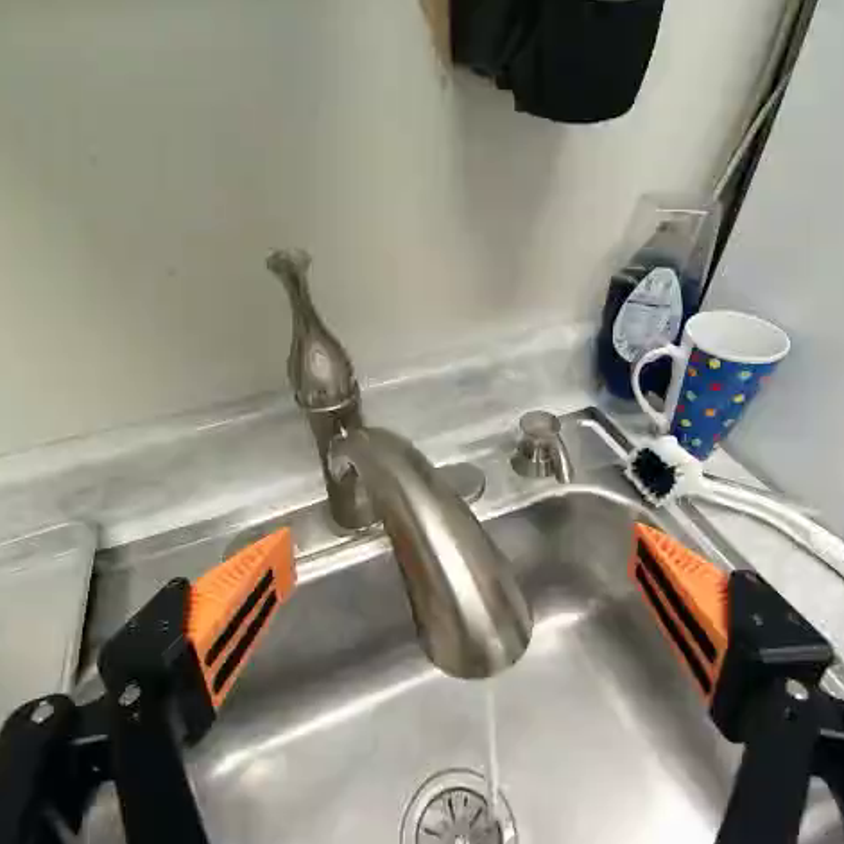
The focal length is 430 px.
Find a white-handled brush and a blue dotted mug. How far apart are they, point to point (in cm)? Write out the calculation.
White-handled brush: pixel (665, 472), depth ≈ 41.3 cm
Blue dotted mug: pixel (730, 352), depth ≈ 40.2 cm
Difference across the image ≈ 12.7 cm
Depth difference = 41.3 - 40.2 = 1.1 cm
Distance = sqrt(difference across the image^2 + depth difference^2) = sqrt(12.7^2 + 1.1^2) = 12.7 cm
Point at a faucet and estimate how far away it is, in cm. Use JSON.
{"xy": [466, 599], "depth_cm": 17.9}
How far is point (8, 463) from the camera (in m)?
0.361
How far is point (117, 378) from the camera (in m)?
0.361
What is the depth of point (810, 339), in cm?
38.2
